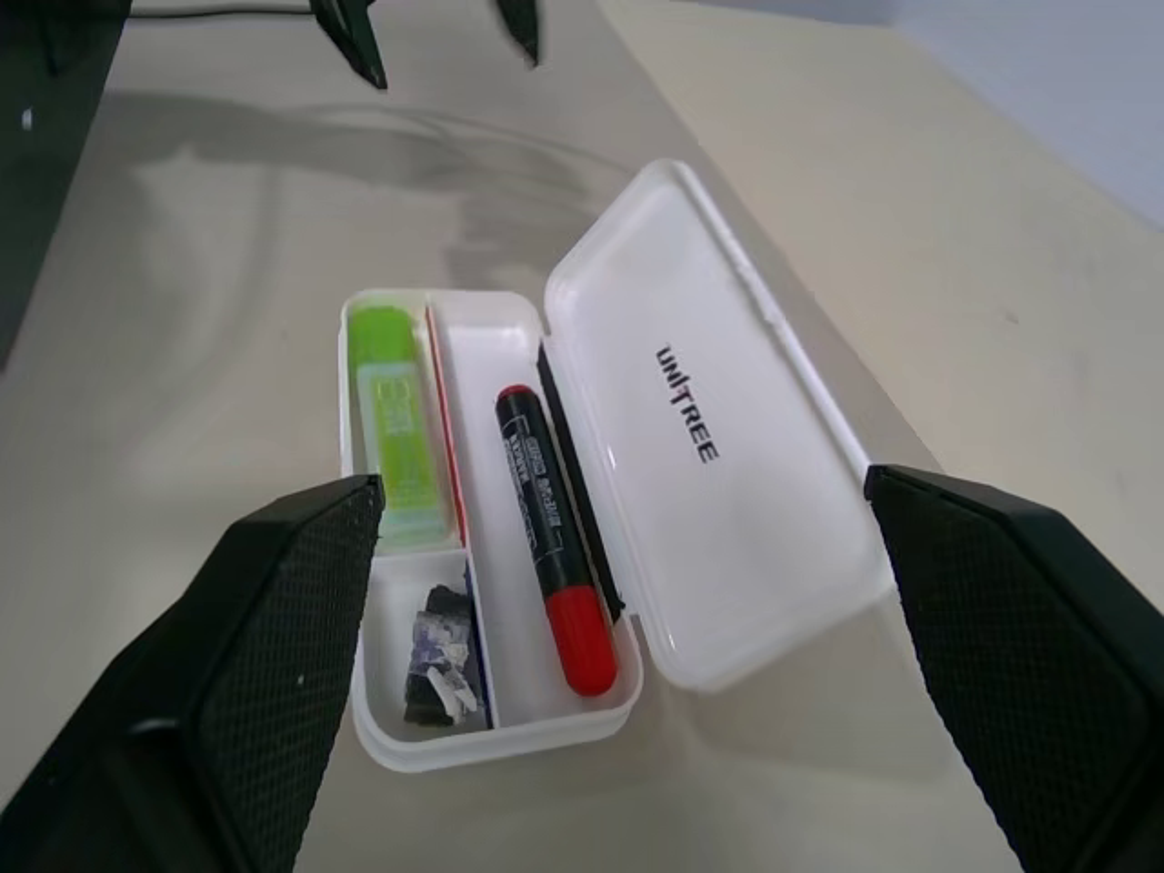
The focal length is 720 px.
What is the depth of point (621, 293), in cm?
31.0
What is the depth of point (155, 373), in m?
0.293
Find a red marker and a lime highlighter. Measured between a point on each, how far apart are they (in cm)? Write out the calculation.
Red marker: pixel (579, 628), depth ≈ 24.0 cm
Lime highlighter: pixel (382, 344), depth ≈ 29.7 cm
Offset across the image ≈ 13.0 cm
Depth offset = 29.7 - 24.0 = 5.7 cm
Straight-line distance = sqrt(offset across the image^2 + depth offset^2) = sqrt(13.0^2 + 5.7^2) = 14.2 cm
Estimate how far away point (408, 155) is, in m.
0.429
